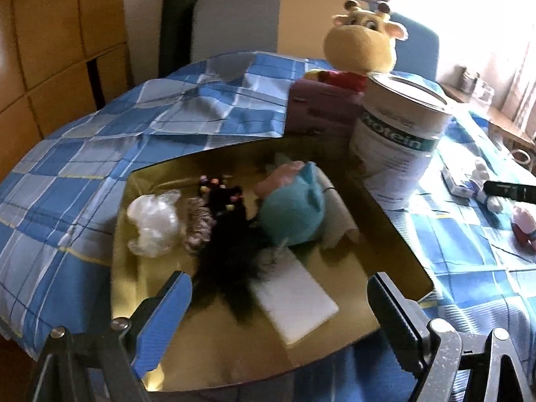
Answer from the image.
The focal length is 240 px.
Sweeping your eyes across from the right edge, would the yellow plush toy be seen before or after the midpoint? before
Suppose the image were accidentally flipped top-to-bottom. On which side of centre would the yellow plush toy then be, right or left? right
